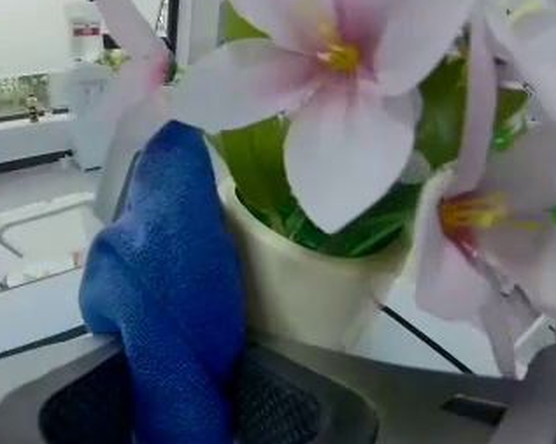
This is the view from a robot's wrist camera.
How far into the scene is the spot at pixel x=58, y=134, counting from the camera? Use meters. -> Around 1.641 m.
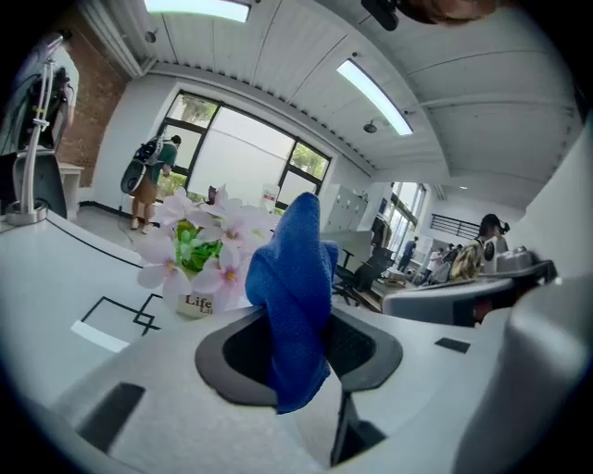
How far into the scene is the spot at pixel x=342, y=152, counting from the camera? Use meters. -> Around 2.780 m.
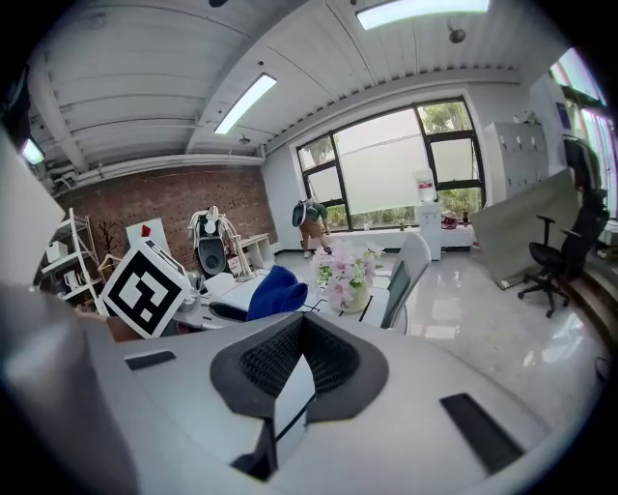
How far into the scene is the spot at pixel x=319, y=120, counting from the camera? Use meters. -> Around 2.295 m.
